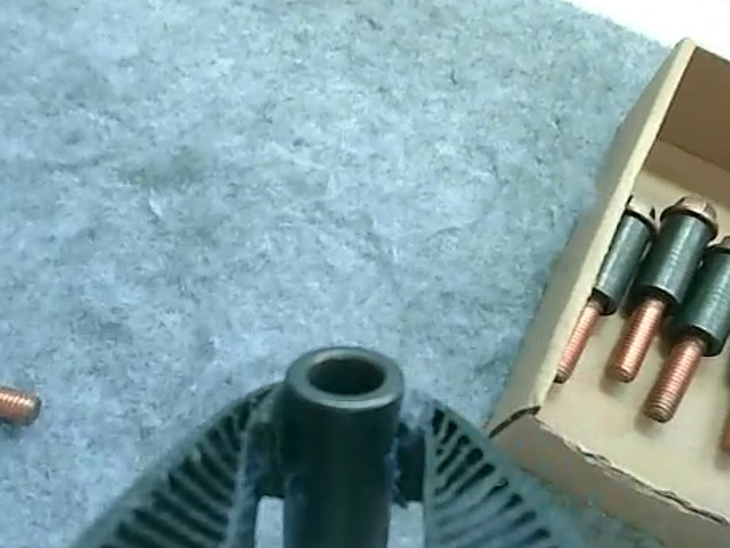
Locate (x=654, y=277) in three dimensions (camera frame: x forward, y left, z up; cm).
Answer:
(24.5, -9.9, -0.1)

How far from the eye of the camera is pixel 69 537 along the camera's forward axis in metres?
0.209

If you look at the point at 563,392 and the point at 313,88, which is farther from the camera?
the point at 313,88

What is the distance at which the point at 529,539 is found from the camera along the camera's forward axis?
9.0 centimetres

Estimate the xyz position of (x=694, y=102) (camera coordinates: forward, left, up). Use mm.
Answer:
(269, -124, 65)

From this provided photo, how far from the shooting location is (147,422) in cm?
22.5

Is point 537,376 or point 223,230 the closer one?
point 537,376

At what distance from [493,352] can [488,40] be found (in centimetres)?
14.1

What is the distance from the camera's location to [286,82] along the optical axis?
0.936ft

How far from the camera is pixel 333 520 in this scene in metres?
0.119

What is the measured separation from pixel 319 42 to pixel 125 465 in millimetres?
180

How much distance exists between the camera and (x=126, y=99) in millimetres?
274

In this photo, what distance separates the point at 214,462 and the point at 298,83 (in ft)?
0.687

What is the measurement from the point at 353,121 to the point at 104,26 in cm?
10.6

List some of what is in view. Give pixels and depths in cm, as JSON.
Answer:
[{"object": "black sleeve", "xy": [333, 501], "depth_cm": 11.8}]

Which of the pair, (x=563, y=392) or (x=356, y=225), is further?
(x=356, y=225)

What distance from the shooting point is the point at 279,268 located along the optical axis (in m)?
0.251

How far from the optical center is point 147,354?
0.234 m
